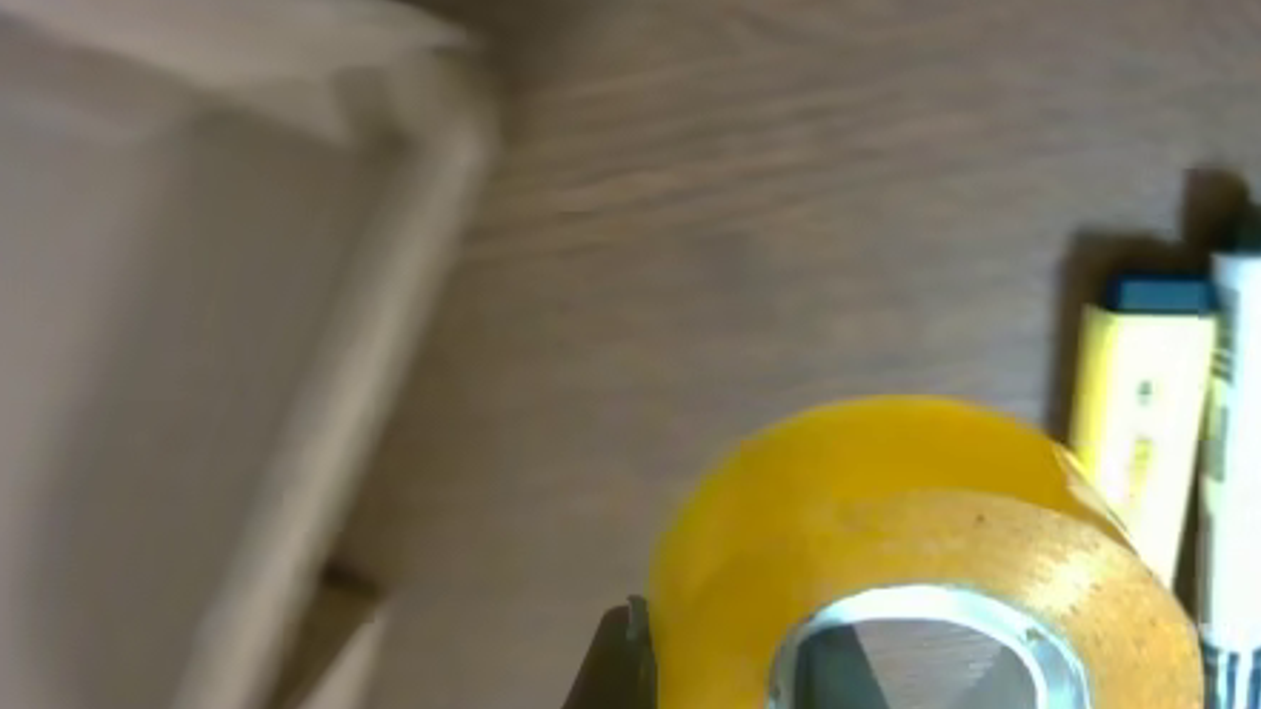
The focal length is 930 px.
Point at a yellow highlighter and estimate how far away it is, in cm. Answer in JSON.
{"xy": [1150, 327], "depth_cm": 19.2}
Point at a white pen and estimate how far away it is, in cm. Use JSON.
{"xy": [1259, 267], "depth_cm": 18.9}
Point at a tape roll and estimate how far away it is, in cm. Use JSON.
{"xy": [890, 496], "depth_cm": 8.2}
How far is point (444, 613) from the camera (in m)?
0.23
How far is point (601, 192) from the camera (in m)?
0.20
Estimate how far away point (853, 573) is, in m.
0.08
